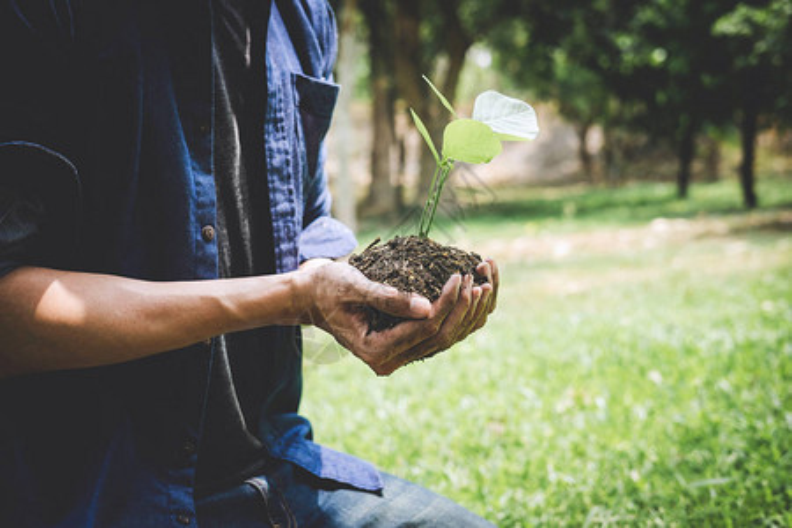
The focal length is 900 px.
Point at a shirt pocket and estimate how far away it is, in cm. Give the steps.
Location: (314, 117)
Opposite edges: (310, 180), (314, 78)
Apparent span = sqrt((314 - 310)^2 + (180 - 78)^2) = 102 px
True span: about 10.3 cm
Distance = focal length * true span / apparent span = 900 * 10.3 / 102 = 90.9 cm
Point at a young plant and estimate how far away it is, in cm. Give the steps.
Location: (474, 139)
Opposite edges: (419, 224), (518, 99)
Apparent span = sqrt((518 - 419)^2 + (224 - 99)^2) = 159 px
True span: about 14.3 cm
Distance = focal length * true span / apparent span = 900 * 14.3 / 159 = 80.9 cm
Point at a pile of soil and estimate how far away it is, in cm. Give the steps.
Location: (412, 270)
Opposite edges: (366, 277), (481, 259)
Apparent span = sqrt((481 - 366)^2 + (277 - 259)^2) = 116 px
True span: about 10.5 cm
Distance = focal length * true span / apparent span = 900 * 10.5 / 116 = 81.5 cm
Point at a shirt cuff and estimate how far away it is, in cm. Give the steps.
Location: (326, 240)
Opposite edges: (300, 243), (354, 236)
Apparent span = sqrt((354 - 300)^2 + (243 - 236)^2) = 54 px
True span: about 5.7 cm
Distance = focal length * true span / apparent span = 900 * 5.7 / 54 = 95.0 cm
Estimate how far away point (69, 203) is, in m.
0.698
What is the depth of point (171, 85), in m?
0.760
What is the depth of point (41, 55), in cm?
67.8
